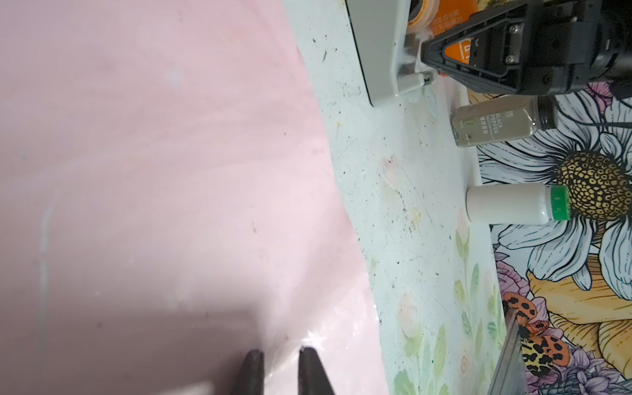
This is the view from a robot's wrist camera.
- Check: the spot at (493,14) nearer than 700 millimetres to camera? (yes/no)
- yes
- Tell me the distance from the viewpoint to the spot at (466,280). A rough figure will do. Don't use digits.
- four hundred sixty-nine millimetres
- Camera distance of the spot at (482,30)? A rough figure will do. Don't use digits.
- two hundred seventy millimetres
- Ranking the spot at (411,300) and the spot at (456,331) by distance from the camera, which comes out farther?
- the spot at (456,331)
- Can you estimate how far the spot at (482,30) is from the spot at (517,180)? A rough figure will do. Don't use digits.
- four hundred one millimetres
- I'd like to know which is nearer the camera: the spot at (496,211) or the spot at (517,180).
- the spot at (496,211)
